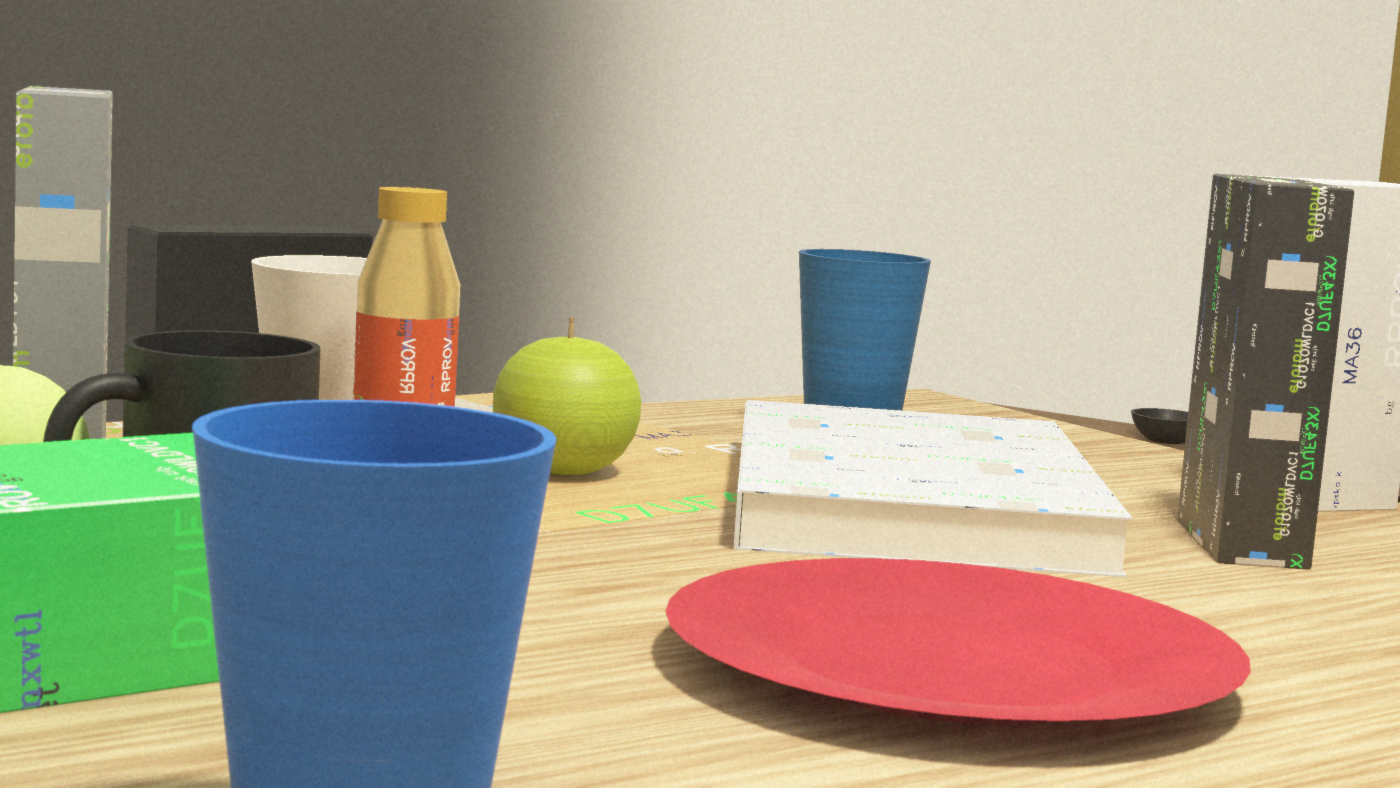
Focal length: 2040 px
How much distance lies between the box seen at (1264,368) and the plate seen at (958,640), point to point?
Approximately 23.5 centimetres.

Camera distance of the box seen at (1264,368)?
Approximately 87.4 centimetres.

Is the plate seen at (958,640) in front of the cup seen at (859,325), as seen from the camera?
Yes.

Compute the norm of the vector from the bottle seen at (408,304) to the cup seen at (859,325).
Approximately 28.9 centimetres.

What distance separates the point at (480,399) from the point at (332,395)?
Approximately 21.9 centimetres.

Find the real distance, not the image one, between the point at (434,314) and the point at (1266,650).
Approximately 38.0 centimetres.

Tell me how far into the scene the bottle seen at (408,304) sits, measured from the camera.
Approximately 89.3 centimetres.

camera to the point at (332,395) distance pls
Approximately 97.3 centimetres.

